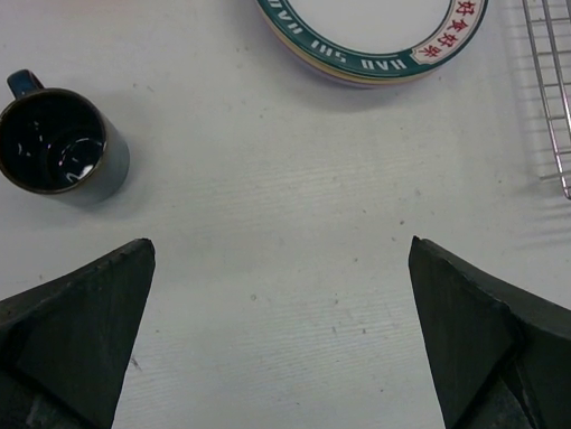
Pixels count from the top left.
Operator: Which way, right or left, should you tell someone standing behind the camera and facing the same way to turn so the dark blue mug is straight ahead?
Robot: left
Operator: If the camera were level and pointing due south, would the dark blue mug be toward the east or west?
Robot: east
